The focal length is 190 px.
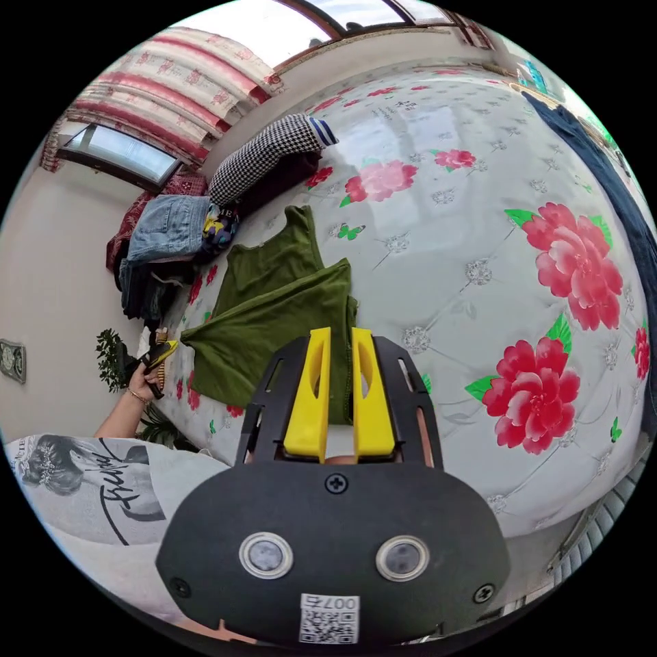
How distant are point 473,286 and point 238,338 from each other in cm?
46.1

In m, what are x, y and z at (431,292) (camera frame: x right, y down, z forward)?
(0.138, -0.058, 0.235)

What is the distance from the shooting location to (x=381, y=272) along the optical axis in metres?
0.279

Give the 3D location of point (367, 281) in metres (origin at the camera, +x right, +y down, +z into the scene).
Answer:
(0.060, -0.083, 0.289)

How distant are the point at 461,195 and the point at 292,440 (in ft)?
1.304

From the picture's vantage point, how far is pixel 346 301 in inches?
11.38

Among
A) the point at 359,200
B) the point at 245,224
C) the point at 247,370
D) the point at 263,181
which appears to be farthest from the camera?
the point at 245,224

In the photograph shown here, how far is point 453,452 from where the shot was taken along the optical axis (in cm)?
18.1

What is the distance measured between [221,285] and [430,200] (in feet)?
1.966

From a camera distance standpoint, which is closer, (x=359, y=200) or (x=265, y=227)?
(x=359, y=200)

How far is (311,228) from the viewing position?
375mm

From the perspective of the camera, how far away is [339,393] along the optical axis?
272 mm

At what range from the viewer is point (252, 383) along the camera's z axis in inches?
14.83

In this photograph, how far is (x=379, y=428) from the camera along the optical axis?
65 mm

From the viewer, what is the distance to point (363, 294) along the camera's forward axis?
0.289 metres

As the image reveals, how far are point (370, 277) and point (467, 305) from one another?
147 mm

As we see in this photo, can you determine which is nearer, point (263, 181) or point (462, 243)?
point (462, 243)

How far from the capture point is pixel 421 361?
0.746ft

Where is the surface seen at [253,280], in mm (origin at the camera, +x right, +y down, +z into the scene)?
(-186, -135, 438)

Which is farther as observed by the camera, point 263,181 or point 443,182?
point 263,181

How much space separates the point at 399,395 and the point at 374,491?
4.1 cm

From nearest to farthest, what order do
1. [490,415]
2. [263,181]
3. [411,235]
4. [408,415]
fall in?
[408,415], [490,415], [411,235], [263,181]

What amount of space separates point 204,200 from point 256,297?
1.995 ft
